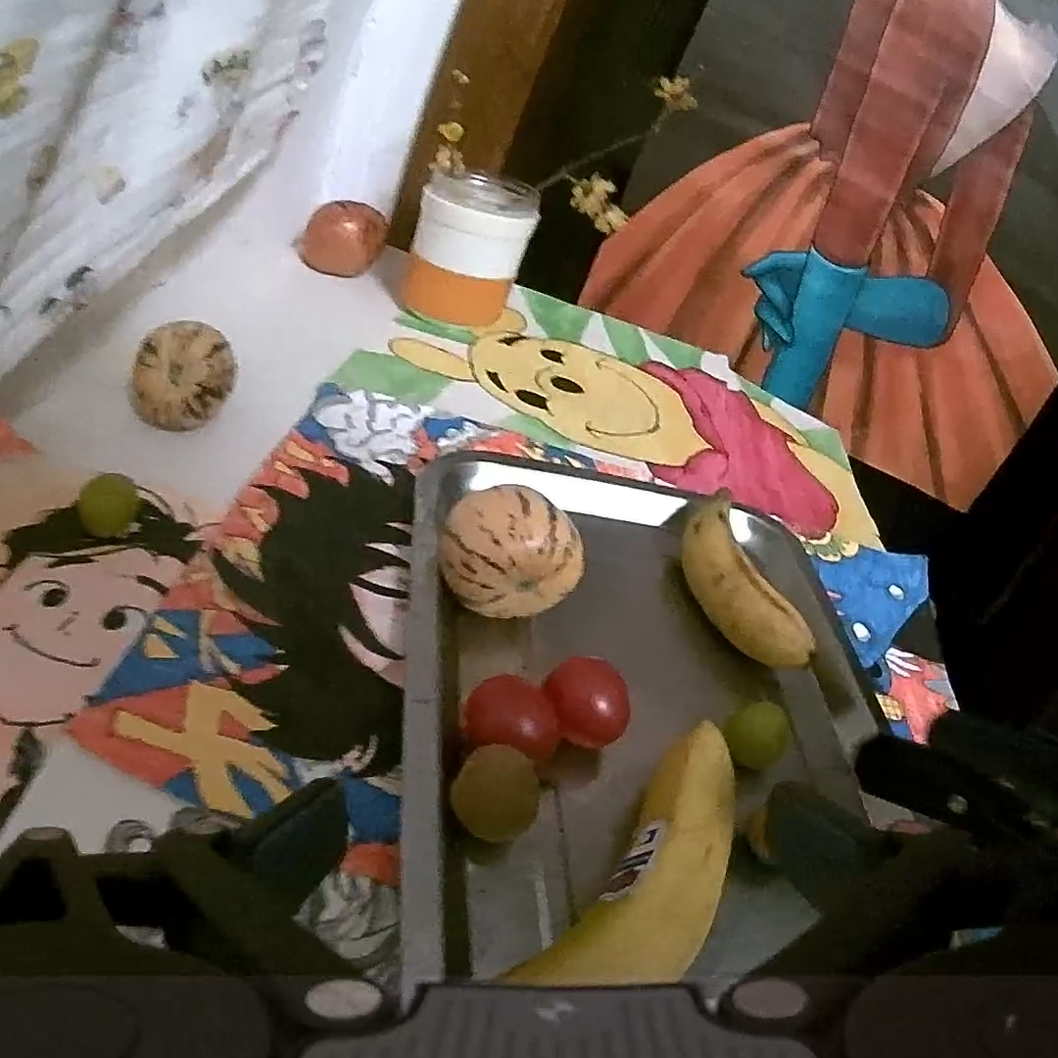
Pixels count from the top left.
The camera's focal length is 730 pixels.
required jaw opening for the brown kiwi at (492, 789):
2.6 centimetres
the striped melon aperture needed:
5.4 centimetres
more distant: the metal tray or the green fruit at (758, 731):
The green fruit
